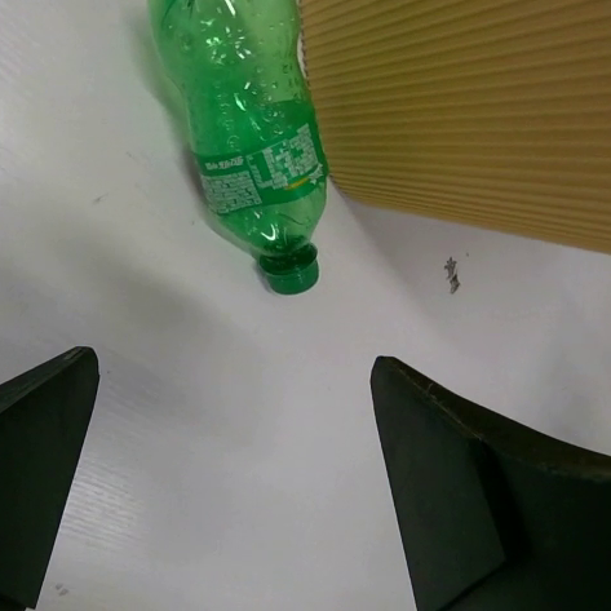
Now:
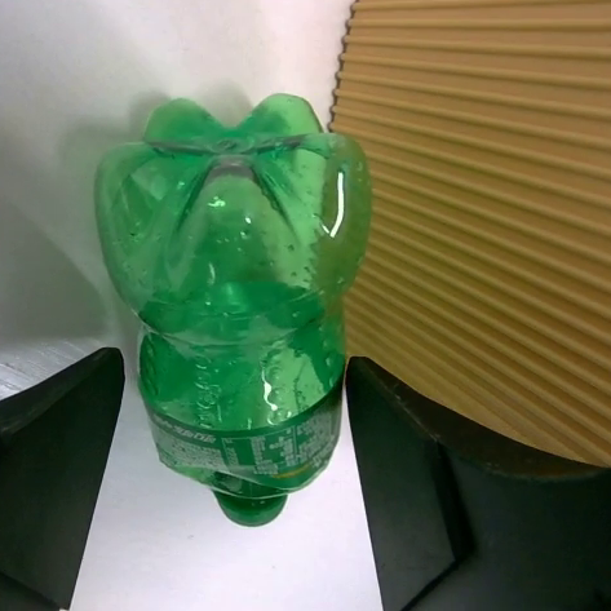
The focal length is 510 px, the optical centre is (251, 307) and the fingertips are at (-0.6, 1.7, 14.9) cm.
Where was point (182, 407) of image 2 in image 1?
[216, 138]
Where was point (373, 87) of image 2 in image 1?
out of view
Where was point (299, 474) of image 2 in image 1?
[302, 186]
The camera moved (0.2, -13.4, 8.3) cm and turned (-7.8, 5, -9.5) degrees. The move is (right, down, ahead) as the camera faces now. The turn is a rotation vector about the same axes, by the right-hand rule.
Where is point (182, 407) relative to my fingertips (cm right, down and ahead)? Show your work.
Match in image 1: (216, 138)
Lens distortion: small
Corrected for the turn = (216, 138) rotated by (7.8, -5, 9.5) degrees = (204, 48)
Parallax in y = 48 - 407 = -359 px
Pixels from centre = 48 - 307 = -259 px
Depth = (focal length * move down - pixels from centre * move ahead) / parallax = (510 * (-13.4) - (-259) * 8.3) / (-359) = (-6834 - (-2149.7)) / (-359) = -4684.3 / (-359) = 13.0 cm
Right of the camera = (x - centre x) * depth / focal length = (182 - 251) * 13.0 / 510 = -1.8 cm
Down from the camera = (y - centre y) * depth / focal length = (407 - 307) * 13.0 / 510 = 2.5 cm
From the fingertips = (right, down, depth) - fingertips = (-1.8, 2.5, 13.0) - (-0.6, 1.7, 14.9) = (-1.2, 0.8, -1.9) cm
Is that point where the fingertips would close? yes
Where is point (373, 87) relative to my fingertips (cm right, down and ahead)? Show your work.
Match in image 1: out of view, so can't triangulate
Depth by eye ≈ 14.6 cm
Right of the camera = (x - centre x) * depth / focal length = (373 - 251) * 14.6 / 510 = 3.5 cm
Down from the camera = (y - centre y) * depth / focal length = (87 - 307) * 14.6 / 510 = -6.3 cm
From the fingertips = (right, down, depth) - fingertips = (3.5, -6.3, 14.6) - (-0.6, 1.7, 14.9) = (4.1, -8.0, -0.3) cm
Is that point where the fingertips would close? no
